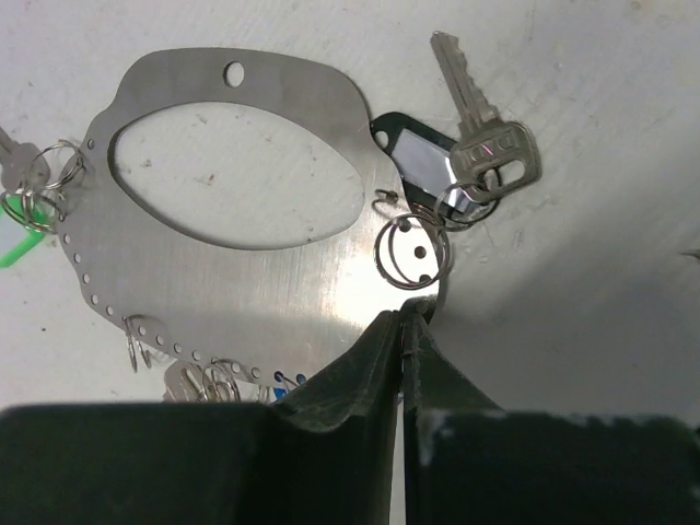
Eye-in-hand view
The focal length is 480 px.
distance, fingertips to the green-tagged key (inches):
8
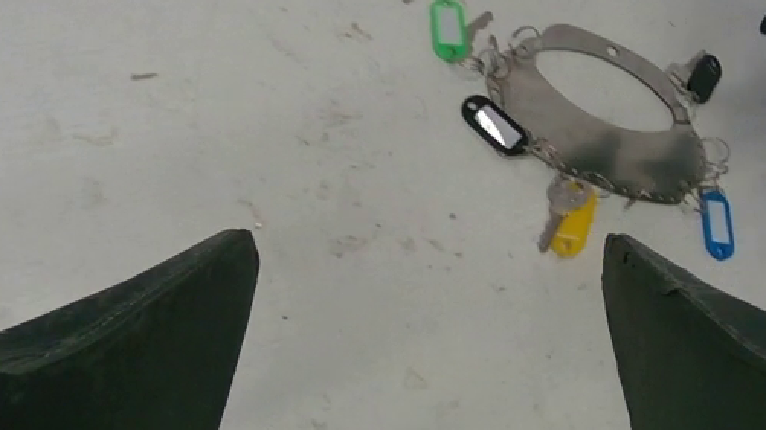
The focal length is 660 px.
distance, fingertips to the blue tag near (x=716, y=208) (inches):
14
